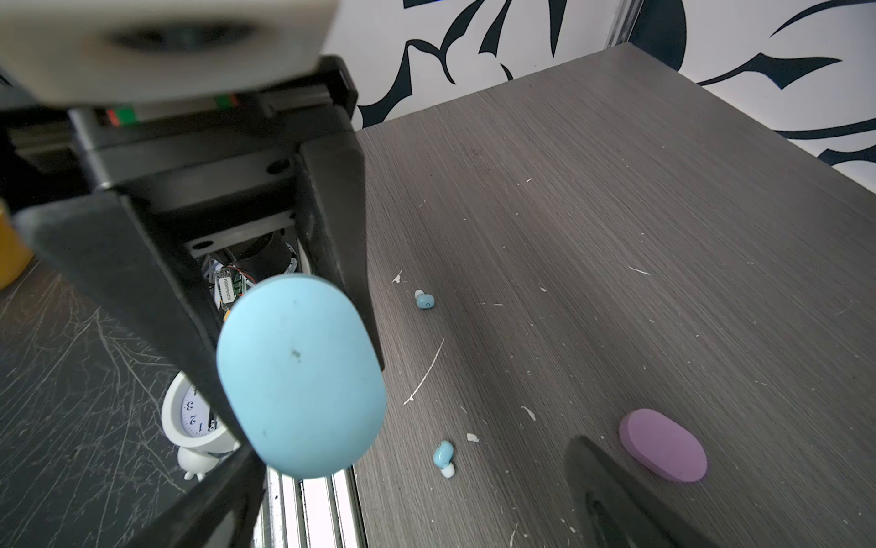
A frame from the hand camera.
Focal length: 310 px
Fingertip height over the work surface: 21.8 centimeters
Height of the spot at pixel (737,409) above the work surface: 0.0 centimeters
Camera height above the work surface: 32.5 centimeters
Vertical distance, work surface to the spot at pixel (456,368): 0.0 centimeters
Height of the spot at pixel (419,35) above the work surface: 8.3 centimeters
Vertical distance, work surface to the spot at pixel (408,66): 4.1 centimeters
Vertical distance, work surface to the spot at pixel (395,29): 10.1 centimeters
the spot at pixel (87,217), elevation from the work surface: 27.6 centimeters
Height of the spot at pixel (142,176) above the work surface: 27.6 centimeters
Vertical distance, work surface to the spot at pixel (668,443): 2.8 centimeters
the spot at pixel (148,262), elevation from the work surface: 26.3 centimeters
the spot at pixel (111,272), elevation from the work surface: 26.6 centimeters
